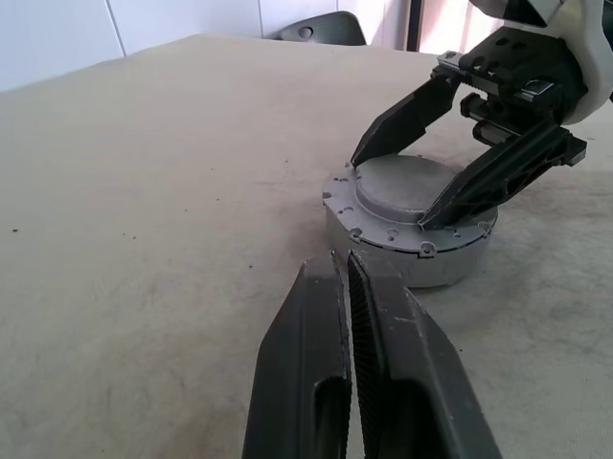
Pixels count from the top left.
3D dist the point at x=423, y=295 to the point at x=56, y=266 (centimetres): 21.1
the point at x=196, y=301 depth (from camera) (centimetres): 19.9
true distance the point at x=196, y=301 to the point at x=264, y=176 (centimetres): 13.1
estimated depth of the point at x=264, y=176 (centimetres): 30.0
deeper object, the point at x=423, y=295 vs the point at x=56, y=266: point at x=56, y=266
